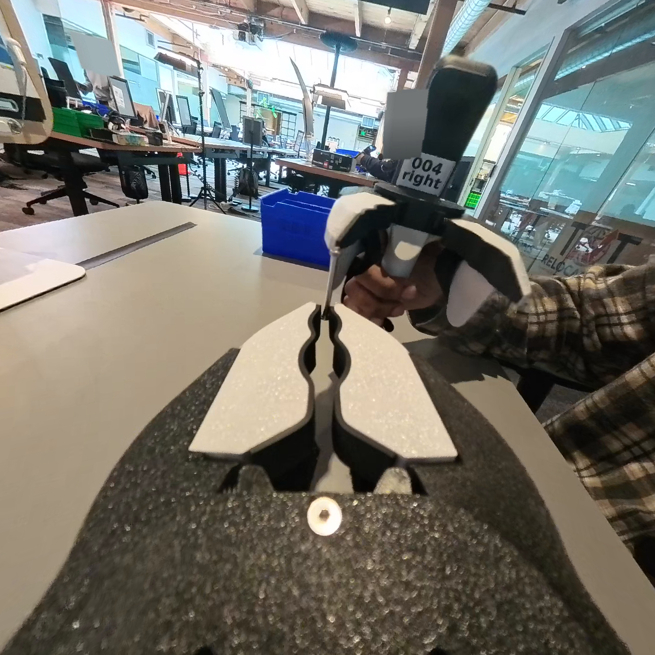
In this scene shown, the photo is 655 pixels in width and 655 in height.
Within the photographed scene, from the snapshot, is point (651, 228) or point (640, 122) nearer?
point (651, 228)

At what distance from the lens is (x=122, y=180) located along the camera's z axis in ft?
9.220

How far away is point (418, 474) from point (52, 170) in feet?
10.923

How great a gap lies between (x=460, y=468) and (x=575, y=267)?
3.098 meters

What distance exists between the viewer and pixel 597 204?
220.0cm

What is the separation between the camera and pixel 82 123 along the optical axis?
1.734 metres

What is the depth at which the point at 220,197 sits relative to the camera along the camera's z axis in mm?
3799

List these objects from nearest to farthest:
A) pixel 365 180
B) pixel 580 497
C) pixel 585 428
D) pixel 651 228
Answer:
pixel 580 497 < pixel 585 428 < pixel 365 180 < pixel 651 228

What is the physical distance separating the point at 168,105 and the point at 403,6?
2767 mm

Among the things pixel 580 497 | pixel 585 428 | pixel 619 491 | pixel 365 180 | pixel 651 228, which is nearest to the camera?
pixel 580 497

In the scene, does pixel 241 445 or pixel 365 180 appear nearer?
pixel 241 445

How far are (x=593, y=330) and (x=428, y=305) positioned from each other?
227 millimetres

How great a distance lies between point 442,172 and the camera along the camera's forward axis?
218mm

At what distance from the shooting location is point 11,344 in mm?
246

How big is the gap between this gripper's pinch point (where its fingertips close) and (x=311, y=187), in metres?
2.371

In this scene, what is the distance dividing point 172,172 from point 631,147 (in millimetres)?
4011

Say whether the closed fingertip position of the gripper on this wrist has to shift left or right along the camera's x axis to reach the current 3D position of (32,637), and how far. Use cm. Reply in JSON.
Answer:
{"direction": "left", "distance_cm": 4.1}

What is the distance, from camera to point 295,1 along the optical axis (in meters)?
4.857

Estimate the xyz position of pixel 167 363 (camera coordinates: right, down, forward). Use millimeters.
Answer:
(-153, 34, 263)

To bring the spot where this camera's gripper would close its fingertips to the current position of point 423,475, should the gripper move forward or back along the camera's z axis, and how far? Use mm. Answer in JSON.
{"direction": "back", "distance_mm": 84}

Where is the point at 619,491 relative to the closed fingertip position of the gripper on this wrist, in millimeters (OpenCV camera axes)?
(291, 173, 130)

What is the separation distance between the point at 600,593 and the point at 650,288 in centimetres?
29.0

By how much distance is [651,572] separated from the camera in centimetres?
22.2

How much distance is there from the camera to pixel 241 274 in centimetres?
45.9

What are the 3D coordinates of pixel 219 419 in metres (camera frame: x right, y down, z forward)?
(-0.028, 0.024, 0.071)

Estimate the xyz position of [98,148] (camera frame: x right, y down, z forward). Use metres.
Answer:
(-1.515, -1.185, 1.820)

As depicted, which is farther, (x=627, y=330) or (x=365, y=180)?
(x=365, y=180)
